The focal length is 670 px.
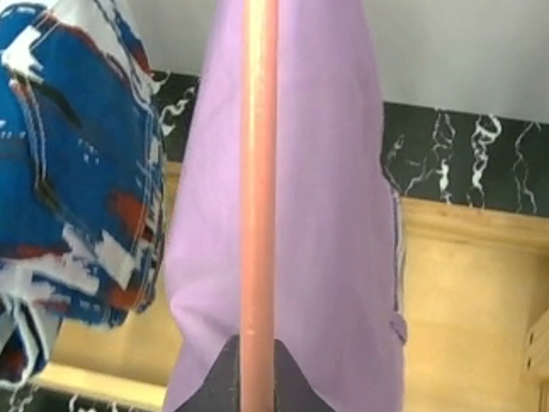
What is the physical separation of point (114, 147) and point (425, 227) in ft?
1.11

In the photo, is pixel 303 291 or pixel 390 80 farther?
pixel 390 80

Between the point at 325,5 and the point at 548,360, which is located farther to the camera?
the point at 548,360

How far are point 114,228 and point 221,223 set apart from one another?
0.24 metres

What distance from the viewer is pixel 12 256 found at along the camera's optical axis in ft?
1.03

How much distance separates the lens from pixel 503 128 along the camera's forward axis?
718mm

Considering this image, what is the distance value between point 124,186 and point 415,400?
1.098 feet

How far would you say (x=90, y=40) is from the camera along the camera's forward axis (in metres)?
0.38

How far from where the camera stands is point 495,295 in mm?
626

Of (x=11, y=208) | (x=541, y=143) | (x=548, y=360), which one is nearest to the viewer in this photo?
(x=11, y=208)

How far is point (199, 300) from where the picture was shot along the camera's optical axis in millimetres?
168

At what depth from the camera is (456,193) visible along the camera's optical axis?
686 mm

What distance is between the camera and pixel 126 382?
570 millimetres

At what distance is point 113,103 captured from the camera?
40.3cm

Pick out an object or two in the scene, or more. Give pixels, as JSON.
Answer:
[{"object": "pink wire hanger", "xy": [259, 155]}]

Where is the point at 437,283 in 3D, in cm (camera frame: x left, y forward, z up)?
(-15.6, 63.6, -7.5)

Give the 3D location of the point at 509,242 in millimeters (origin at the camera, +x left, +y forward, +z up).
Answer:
(-220, 627, -35)

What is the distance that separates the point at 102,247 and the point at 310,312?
0.25 meters
